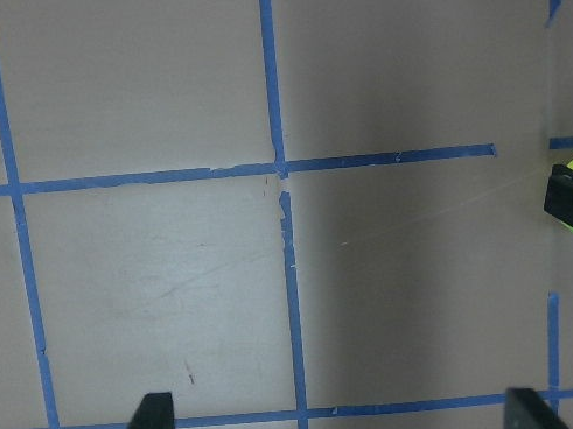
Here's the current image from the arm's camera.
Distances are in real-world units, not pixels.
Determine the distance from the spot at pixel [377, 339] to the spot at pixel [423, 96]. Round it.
About 23 cm.
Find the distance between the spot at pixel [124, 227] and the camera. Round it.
About 49 cm.
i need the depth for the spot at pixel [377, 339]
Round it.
About 51 cm.
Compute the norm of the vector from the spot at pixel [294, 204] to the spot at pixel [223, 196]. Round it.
About 6 cm.
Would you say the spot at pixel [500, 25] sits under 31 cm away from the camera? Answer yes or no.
No.
